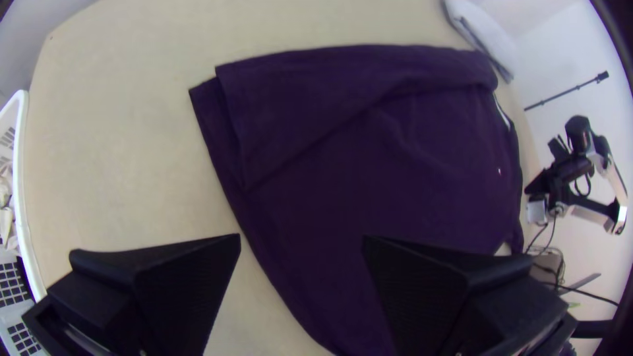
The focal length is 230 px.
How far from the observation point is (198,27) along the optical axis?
8.18 inches

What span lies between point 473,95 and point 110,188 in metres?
0.547

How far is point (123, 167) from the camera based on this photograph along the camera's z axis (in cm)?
16.8

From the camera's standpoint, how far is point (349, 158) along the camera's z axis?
0.220m

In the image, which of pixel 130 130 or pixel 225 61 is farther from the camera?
pixel 225 61

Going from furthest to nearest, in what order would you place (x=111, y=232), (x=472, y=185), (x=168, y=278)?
(x=472, y=185) > (x=111, y=232) > (x=168, y=278)

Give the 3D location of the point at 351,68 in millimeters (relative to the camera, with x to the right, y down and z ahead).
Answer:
(57, -127, 226)

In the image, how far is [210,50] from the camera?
0.682ft

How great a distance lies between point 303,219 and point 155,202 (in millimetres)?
136

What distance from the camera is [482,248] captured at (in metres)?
0.268

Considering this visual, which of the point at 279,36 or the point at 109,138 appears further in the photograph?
the point at 279,36

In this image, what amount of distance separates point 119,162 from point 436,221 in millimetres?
359

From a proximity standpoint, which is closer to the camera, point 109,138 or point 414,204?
point 109,138

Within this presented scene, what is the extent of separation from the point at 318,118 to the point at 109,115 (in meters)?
0.221

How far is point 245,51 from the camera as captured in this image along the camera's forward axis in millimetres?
219

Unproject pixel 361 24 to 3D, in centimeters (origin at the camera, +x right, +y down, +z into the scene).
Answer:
(9.3, -24.1, 27.6)

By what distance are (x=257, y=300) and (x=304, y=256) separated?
59 millimetres

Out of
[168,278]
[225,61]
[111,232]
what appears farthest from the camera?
[225,61]

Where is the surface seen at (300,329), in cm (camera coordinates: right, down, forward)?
(0.0, 14.2, 18.8)

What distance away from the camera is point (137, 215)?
166mm

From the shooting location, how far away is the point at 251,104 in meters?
0.195

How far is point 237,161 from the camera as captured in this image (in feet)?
0.628

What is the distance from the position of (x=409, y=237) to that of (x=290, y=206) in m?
0.141
